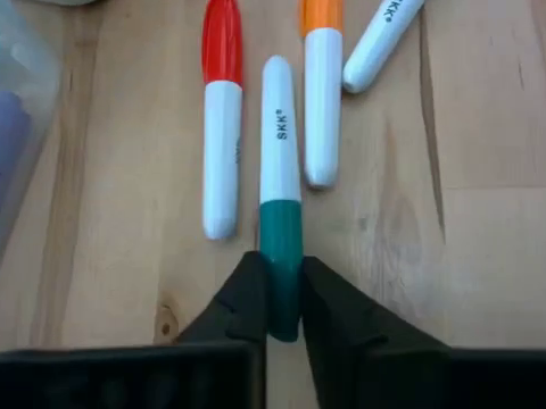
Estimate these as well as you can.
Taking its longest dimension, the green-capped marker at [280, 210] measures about 8.3 cm.
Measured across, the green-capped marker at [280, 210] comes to 1.1 cm.
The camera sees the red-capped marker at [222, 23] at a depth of 11.6 cm.
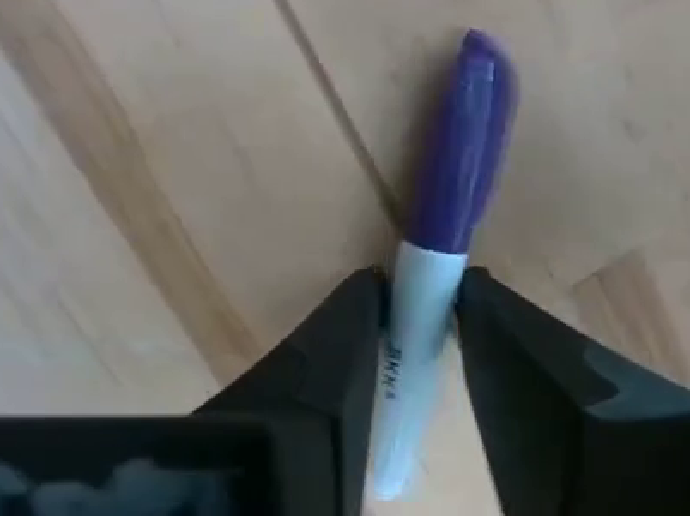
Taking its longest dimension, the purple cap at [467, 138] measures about 3.4 cm.
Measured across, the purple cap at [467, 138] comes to 1.2 cm.
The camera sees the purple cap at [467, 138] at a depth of 8.6 cm.
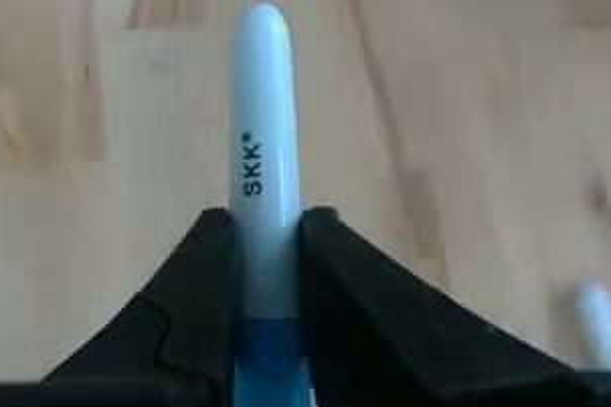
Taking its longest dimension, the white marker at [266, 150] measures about 5.0 cm.
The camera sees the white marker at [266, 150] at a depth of 10.2 cm.
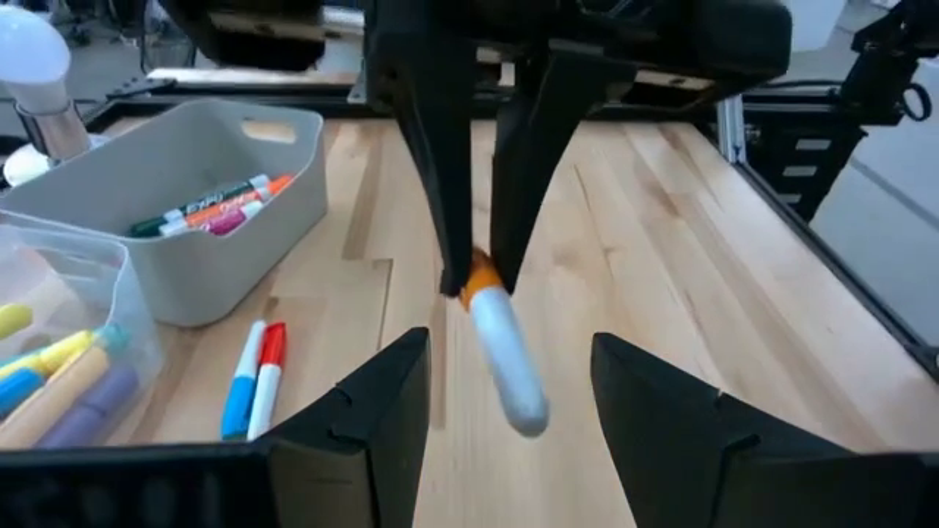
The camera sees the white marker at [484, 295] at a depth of 14.2 cm.
